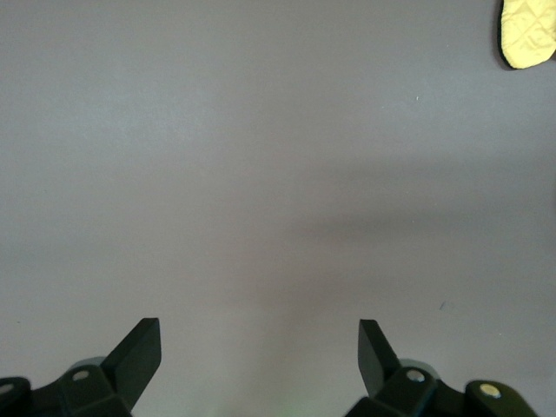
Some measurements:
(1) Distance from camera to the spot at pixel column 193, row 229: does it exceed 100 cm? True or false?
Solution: false
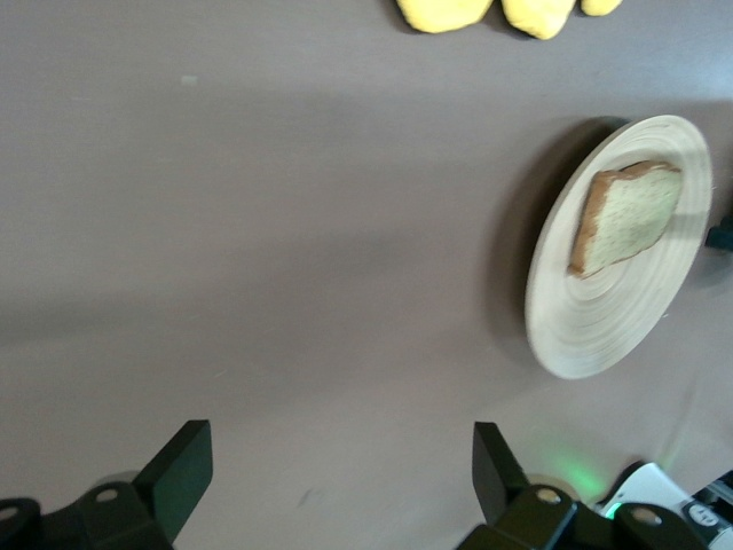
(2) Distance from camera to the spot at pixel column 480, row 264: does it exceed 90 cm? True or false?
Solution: false
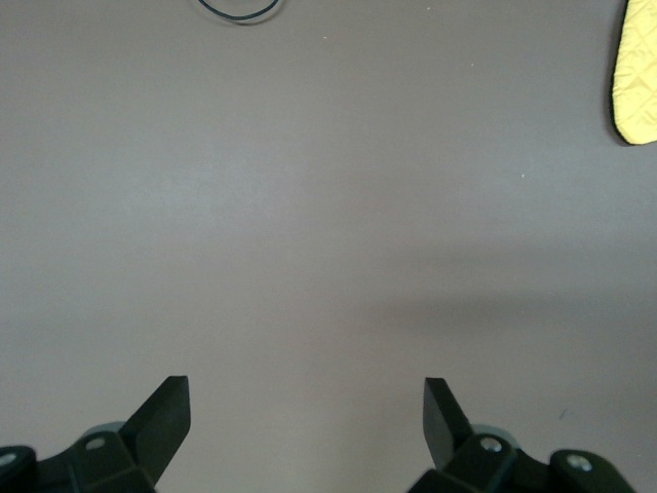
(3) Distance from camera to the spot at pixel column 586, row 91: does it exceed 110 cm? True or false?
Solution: false
